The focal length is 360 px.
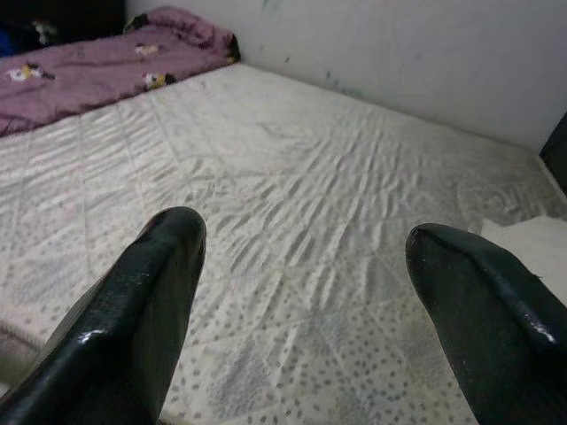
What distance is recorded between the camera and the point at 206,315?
495 mm

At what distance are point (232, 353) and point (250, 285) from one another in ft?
0.387

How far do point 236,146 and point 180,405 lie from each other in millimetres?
641

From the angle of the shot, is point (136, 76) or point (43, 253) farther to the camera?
point (136, 76)

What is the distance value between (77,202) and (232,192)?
283 millimetres

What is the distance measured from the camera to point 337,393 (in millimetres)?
440

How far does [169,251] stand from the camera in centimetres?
7.5

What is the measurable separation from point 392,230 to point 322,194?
17.1 cm

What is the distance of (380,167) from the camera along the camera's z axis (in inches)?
38.44

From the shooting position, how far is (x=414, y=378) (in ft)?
1.573

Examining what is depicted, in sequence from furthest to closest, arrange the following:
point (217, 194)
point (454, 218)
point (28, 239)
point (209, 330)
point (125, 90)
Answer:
point (125, 90) → point (454, 218) → point (217, 194) → point (28, 239) → point (209, 330)

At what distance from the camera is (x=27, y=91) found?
0.915 meters

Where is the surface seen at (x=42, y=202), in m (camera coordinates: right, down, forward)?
(-0.423, -0.015, 0.624)

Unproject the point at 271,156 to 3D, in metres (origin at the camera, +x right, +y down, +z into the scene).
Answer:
(-0.034, -0.138, 0.907)

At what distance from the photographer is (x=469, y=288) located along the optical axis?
73 mm

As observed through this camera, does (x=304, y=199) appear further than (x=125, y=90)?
No

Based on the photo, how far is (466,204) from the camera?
907 mm

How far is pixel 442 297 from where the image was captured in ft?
0.277

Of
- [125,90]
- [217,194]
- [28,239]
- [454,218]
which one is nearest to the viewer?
[28,239]

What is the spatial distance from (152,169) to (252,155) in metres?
0.245

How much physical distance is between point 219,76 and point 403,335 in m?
1.140

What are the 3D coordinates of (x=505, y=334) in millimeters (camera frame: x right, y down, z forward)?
(39, 22, 63)
